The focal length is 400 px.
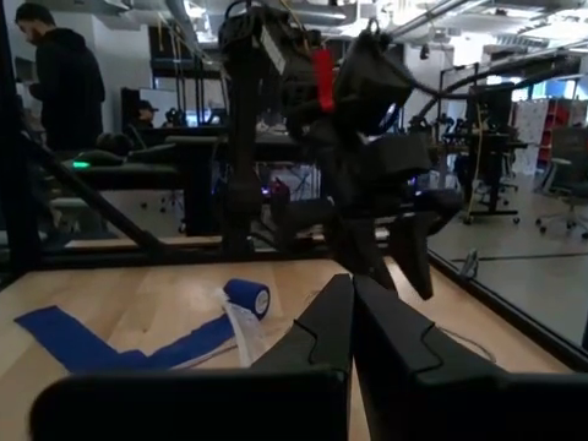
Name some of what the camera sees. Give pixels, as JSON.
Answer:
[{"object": "person", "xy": [63, 81]}]

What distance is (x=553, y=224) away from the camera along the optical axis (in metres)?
4.367

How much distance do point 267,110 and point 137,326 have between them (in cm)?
38.8

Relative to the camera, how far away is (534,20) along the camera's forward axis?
517.3 centimetres

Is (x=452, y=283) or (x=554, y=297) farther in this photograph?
(x=554, y=297)

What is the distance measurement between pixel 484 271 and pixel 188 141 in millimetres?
2685

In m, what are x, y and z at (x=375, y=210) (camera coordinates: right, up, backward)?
(0.076, 0.010, -0.365)

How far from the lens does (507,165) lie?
4643 millimetres

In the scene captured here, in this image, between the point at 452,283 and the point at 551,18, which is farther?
the point at 551,18

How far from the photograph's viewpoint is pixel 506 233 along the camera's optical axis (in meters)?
4.057

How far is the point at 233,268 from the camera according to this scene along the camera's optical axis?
2.392 ft

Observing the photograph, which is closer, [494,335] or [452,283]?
[494,335]

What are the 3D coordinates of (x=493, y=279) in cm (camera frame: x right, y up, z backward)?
(147.1, -43.9, -285.6)

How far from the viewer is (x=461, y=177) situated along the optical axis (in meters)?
4.793

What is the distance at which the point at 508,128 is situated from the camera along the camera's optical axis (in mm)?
4234

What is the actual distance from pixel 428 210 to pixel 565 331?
7.634 ft

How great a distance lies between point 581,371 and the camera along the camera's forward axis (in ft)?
1.356

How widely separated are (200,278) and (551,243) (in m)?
4.054
